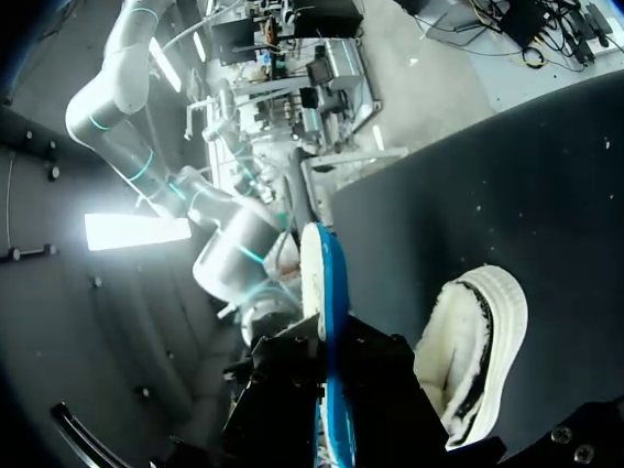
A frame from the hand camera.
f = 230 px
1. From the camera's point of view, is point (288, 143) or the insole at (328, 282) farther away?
It would be point (288, 143).
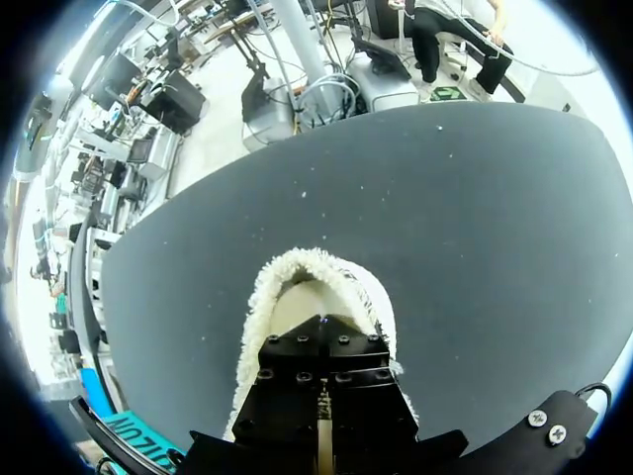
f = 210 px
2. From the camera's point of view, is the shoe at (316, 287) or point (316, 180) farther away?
It would be point (316, 180).
